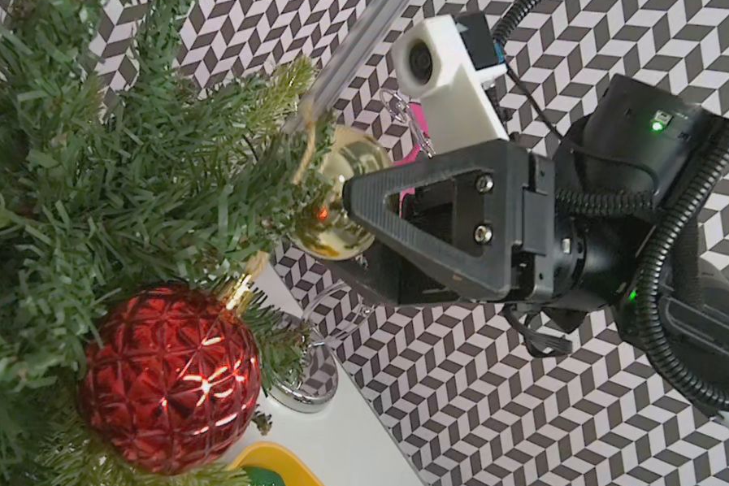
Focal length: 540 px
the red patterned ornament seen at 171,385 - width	51 millimeters
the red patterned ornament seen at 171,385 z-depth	149 millimeters
